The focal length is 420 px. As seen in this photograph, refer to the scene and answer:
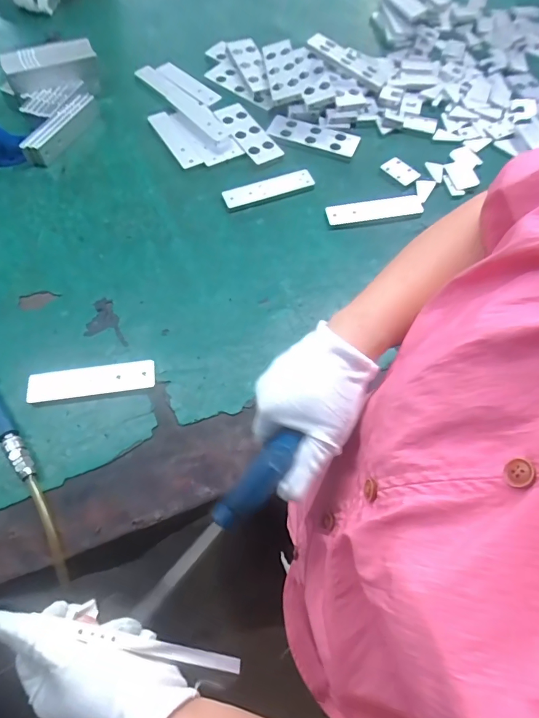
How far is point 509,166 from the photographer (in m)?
0.307

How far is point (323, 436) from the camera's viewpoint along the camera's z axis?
0.281 m

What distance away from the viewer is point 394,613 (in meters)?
0.194

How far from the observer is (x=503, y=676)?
15.6 centimetres

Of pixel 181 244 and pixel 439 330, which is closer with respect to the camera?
pixel 439 330

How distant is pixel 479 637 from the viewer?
16.2 centimetres

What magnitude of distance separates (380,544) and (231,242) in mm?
529

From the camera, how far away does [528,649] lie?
0.512 ft

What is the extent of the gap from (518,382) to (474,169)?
65.5cm

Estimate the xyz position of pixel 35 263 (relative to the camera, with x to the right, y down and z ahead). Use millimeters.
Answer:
(-344, -141, 620)

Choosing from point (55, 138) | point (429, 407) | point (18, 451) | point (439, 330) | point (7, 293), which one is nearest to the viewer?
point (429, 407)

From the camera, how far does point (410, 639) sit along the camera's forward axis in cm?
18.2

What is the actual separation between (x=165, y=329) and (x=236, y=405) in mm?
150

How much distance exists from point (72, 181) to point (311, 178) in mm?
395

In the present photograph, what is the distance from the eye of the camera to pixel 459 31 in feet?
2.712

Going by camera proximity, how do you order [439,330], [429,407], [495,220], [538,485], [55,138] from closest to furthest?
[538,485], [429,407], [439,330], [495,220], [55,138]

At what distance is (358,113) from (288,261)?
34.4 cm

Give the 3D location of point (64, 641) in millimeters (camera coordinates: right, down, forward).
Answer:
(-134, 185, 275)

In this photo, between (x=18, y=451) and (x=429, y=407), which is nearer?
(x=429, y=407)

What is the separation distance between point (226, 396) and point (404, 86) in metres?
0.678

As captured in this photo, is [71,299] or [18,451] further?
[71,299]

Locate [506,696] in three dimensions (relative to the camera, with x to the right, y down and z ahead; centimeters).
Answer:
(8.6, 12.2, 15.3)

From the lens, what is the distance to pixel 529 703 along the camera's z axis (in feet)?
0.486
